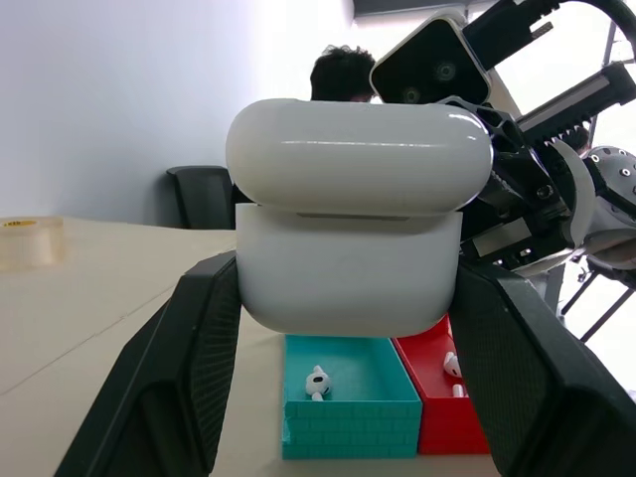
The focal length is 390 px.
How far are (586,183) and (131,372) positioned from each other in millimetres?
160

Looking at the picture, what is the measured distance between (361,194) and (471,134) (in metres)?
0.024

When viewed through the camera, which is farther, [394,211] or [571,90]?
[571,90]

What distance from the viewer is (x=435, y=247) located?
3.29 inches

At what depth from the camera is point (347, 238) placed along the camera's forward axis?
0.084m

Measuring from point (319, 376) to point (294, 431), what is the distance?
65 mm

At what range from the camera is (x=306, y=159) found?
7.3 cm

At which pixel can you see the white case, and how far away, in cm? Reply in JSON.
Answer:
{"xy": [350, 218], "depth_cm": 8.3}

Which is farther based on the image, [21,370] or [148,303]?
[148,303]

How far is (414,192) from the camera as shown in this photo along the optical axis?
0.245ft

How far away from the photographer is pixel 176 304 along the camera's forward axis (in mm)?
71

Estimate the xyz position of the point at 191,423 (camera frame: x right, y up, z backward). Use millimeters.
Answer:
(-20, -30, -63)

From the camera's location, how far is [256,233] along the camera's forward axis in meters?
0.086

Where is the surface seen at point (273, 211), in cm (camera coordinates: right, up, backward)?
(-0.9, 0.6, -8.4)

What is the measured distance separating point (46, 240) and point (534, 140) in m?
0.595

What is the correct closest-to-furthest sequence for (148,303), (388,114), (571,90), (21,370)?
1. (388,114)
2. (571,90)
3. (21,370)
4. (148,303)

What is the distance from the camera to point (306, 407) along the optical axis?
0.208m

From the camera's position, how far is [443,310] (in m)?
0.088
